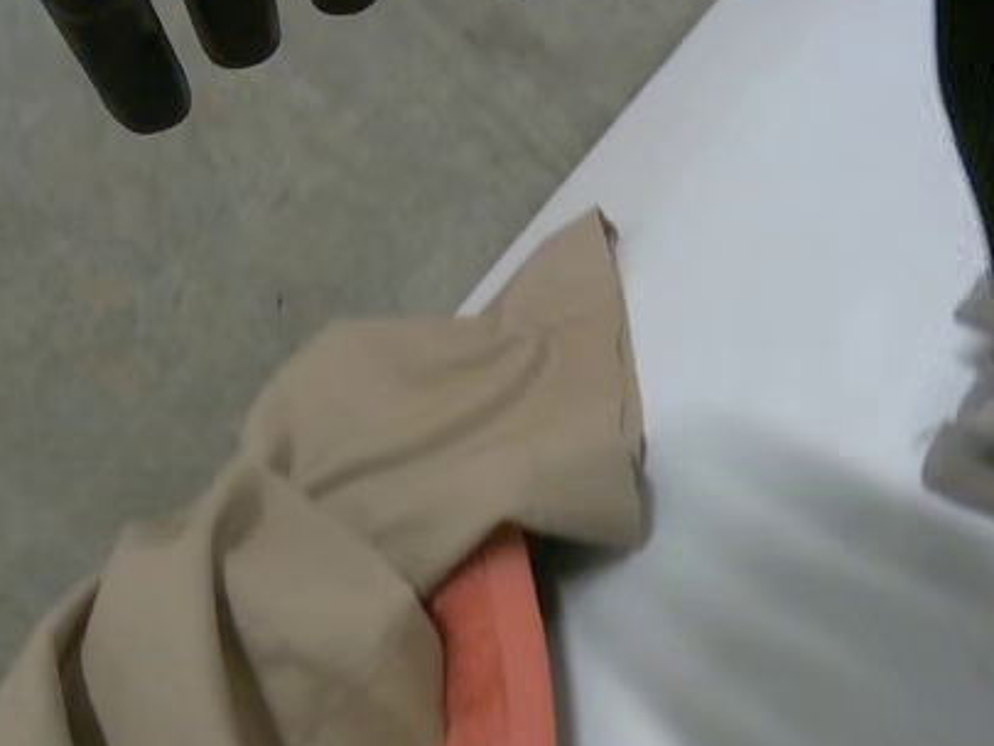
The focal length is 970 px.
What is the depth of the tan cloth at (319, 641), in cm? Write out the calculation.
Physical size ≈ 11.3 cm
Edges: (161, 523), (442, 733)
Apparent size = √((442 − 161)² + (733 − 523)²) = 351 px
Distance from the camera = focal length × physical size ÷ apparent size = 970 × 11.3 ÷ 351 = 31.2 cm
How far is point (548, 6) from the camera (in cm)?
68.5
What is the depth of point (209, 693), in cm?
27.1
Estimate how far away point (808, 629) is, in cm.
26.1
